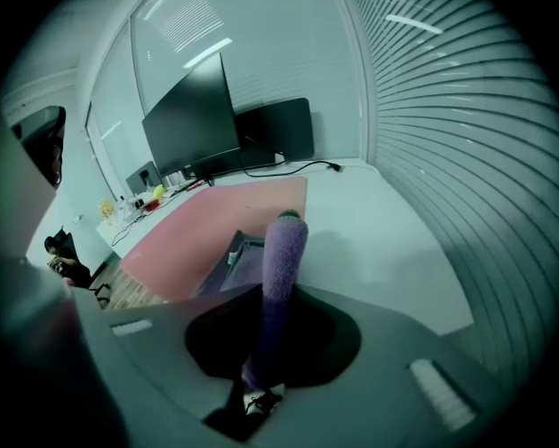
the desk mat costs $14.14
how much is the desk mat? the desk mat is $14.14.
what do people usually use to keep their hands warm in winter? gloves or mittens
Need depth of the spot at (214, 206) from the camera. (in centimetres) approximately 37.0 cm
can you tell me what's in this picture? it's a fisheye view of a white office desk with a pink mat, dark monitors, a fuzzy purple item in front of the camera, and window blinds on the right.
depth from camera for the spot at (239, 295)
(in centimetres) approximately 8.3 cm
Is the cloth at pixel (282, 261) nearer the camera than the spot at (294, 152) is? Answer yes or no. yes
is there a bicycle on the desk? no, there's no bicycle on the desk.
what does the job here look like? handling a soft purple item over a desk
